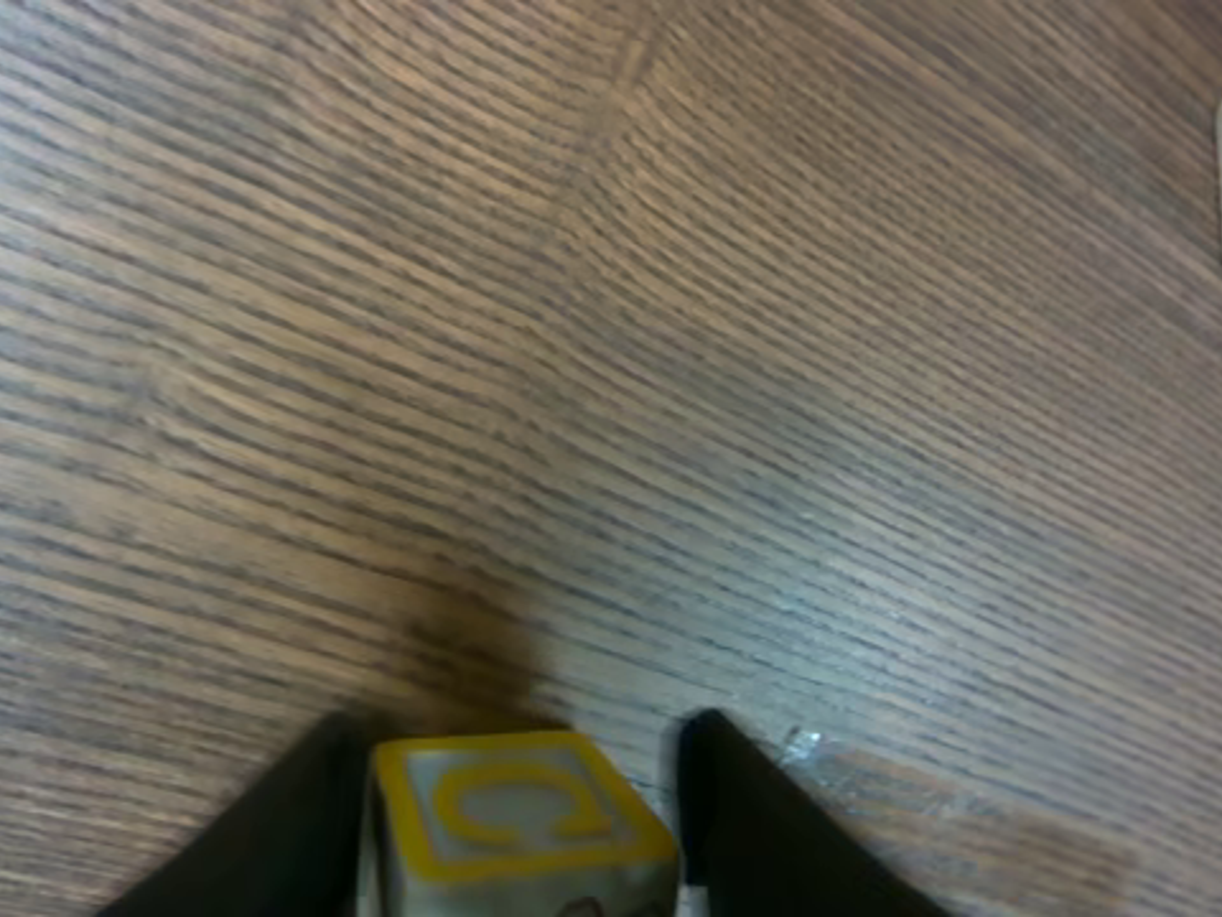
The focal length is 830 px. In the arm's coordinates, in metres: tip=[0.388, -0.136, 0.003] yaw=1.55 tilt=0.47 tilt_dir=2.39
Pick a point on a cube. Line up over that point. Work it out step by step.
Cube: at (510, 831)
Going straight down, the gripper lands at: (524, 753)
Offset right in the picture ≈ -0.005 m
Offset up in the picture ≈ -0.003 m
Picture right, in the arm's axes = (cos(yaw), sin(yaw)) = (cos(1.55), sin(1.55)) = (0.021, 1.000)
Picture up, in the arm's axes = (-sin(yaw), cos(yaw)) = (-1.000, 0.021)
Move = offset right * picture right + offset up * picture up = -0.005 * (0.021, 1.000) + (-0.003) * (-1.000, 0.021) = (0.003, -0.005) m
Goal = tip + move = (0.388, -0.136) + (0.003, -0.005) = (0.391, -0.141) m
Length of the move = sqrt(0.003^2 + (-0.005)^2) = 0.006 m
Lined up already (within 0.02 m)? 0.006 < 0.02, so yes
